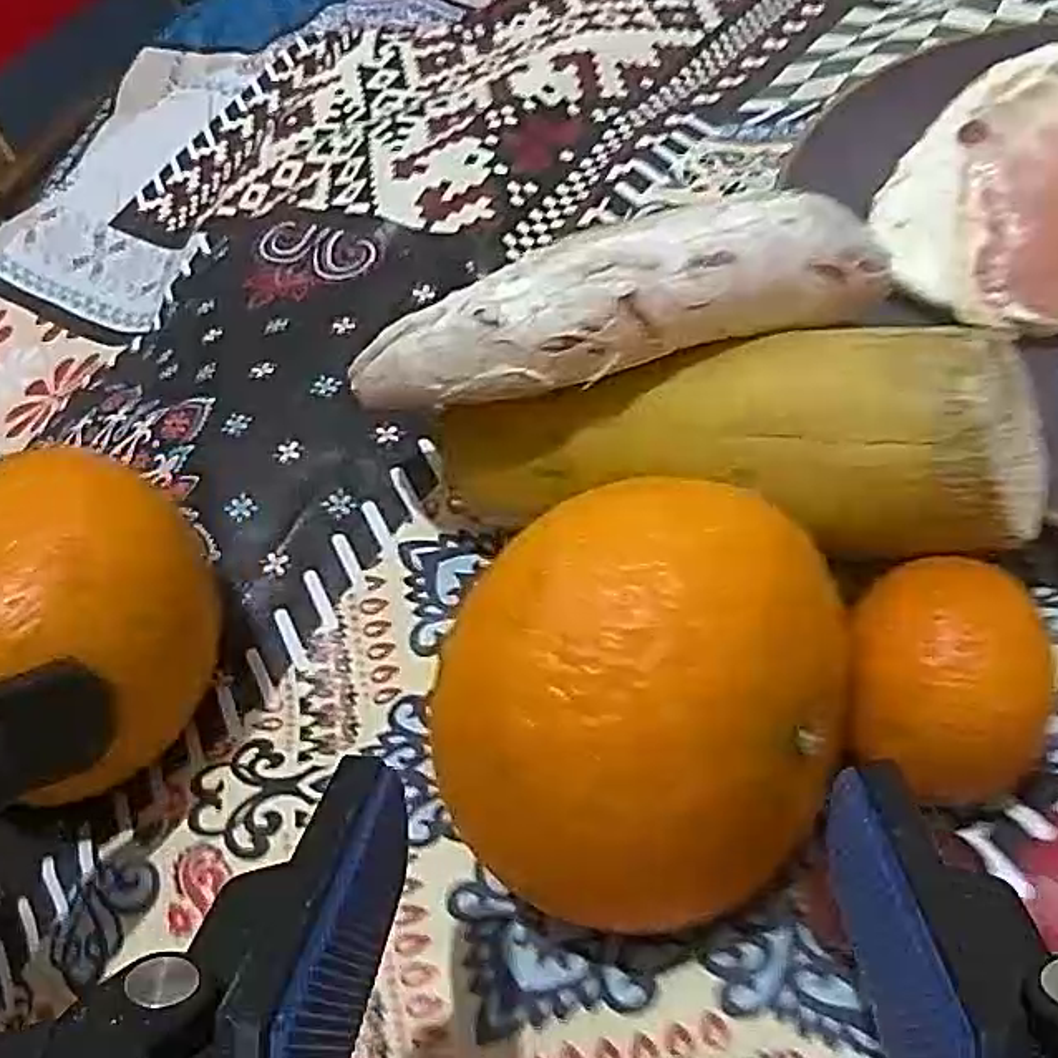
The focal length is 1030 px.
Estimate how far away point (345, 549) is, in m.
0.20
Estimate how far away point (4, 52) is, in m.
0.82
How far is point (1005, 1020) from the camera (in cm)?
6.6
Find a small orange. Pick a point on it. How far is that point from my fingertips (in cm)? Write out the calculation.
Where the fingertips would meet: at (618, 824), depth: about 12.9 cm
Small orange: at (949, 632), depth: about 13.6 cm
Forward = object depth - fingertip depth = 13.6 - 12.9 = 0.7 cm
Right of the fingertips: about 4.6 cm
Down from the fingertips: about -2.4 cm
Distance = sqrt(forward^2 + right^2 + down^2) = sqrt(0.7^2 + 4.6^2 + (-2.4)^2) = 5.2 cm
